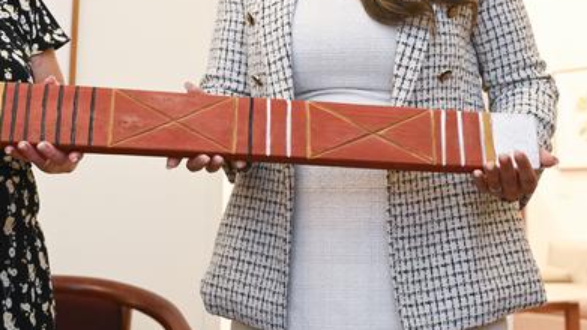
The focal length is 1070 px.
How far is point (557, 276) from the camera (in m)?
8.328
